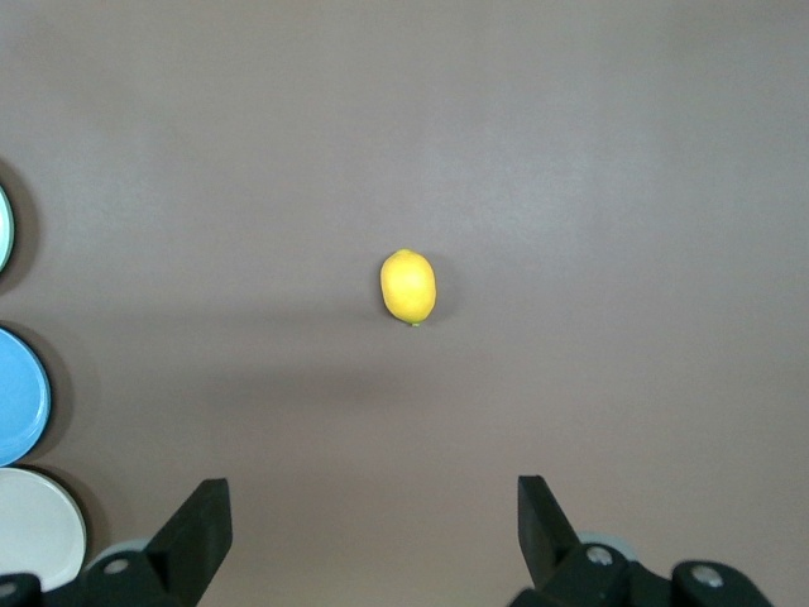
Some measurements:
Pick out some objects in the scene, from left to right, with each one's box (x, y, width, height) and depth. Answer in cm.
blue plate: [0, 329, 51, 136]; 62.6 cm
white plate: [0, 468, 87, 124]; 64.4 cm
blue plate: [0, 187, 14, 84]; 60.1 cm
yellow lemon: [380, 249, 56, 77]; 55.2 cm

